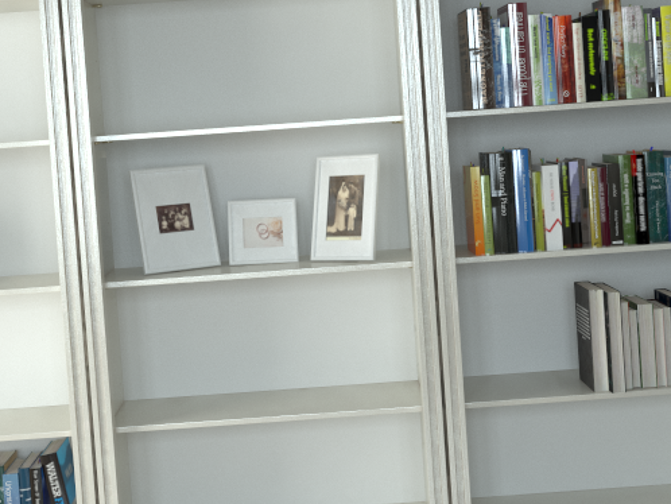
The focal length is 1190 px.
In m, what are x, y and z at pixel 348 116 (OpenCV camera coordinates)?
(0.04, -0.41, 3.63)

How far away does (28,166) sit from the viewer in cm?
361

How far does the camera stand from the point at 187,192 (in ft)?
11.5

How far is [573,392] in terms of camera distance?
3.43 meters

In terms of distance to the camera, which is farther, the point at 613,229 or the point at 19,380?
the point at 19,380

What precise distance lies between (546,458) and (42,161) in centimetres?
180

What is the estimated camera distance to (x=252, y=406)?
139 inches

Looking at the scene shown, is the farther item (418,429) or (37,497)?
(418,429)

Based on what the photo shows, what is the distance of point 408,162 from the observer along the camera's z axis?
3266 millimetres

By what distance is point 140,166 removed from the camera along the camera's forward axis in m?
3.62

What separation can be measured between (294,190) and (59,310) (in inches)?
31.8

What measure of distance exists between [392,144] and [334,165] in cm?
24

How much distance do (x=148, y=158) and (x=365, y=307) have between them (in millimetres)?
806

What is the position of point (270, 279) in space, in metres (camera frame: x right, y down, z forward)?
(-0.20, 0.08, 3.67)

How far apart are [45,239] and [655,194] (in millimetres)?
1810

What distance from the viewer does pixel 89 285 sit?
3.28 meters

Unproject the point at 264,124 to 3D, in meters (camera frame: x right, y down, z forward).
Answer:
(-0.20, -0.35, 3.29)

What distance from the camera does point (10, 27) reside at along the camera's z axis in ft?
11.7

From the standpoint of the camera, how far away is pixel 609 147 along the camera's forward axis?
12.0 ft

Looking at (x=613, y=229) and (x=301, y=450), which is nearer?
(x=613, y=229)

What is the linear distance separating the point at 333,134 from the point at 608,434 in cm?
126
